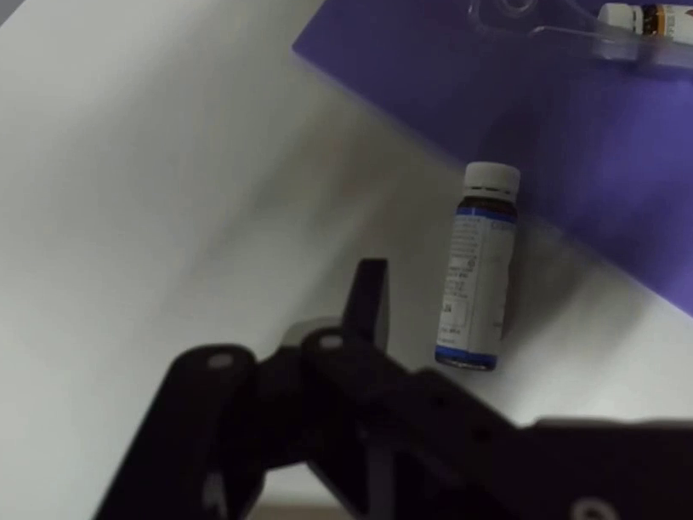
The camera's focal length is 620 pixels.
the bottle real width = 23 mm
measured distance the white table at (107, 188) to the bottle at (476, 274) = 153 mm
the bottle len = 78 mm
